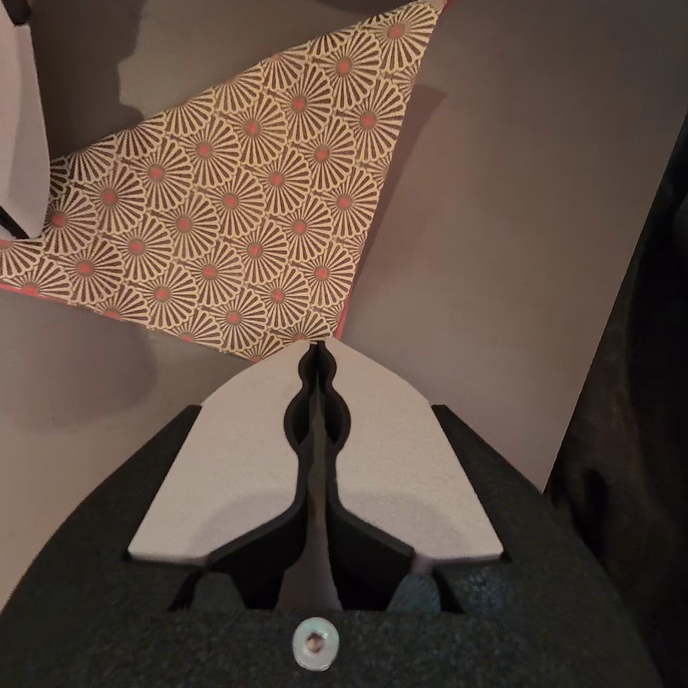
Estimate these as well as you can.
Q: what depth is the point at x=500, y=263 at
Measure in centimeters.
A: 17
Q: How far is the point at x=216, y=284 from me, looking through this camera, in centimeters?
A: 14
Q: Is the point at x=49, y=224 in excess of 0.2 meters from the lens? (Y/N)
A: N
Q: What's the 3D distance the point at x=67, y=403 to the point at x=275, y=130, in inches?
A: 5
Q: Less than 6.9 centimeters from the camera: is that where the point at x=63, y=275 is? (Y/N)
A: N
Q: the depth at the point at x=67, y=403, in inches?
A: 5
